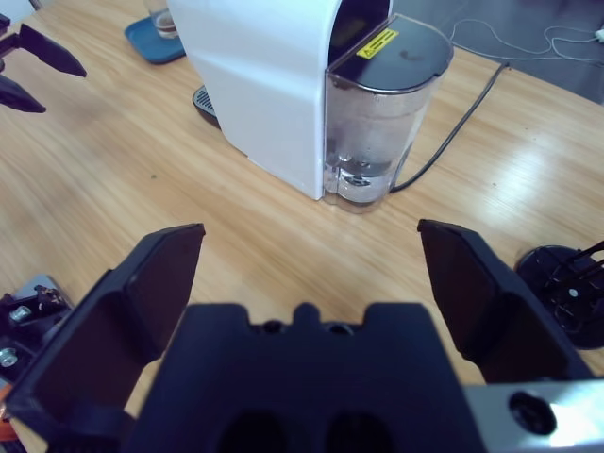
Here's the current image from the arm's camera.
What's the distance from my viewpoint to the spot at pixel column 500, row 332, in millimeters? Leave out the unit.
77
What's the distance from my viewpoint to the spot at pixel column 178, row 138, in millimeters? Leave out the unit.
417
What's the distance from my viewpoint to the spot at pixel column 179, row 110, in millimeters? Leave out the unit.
445
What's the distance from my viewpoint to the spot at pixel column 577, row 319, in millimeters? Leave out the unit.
270
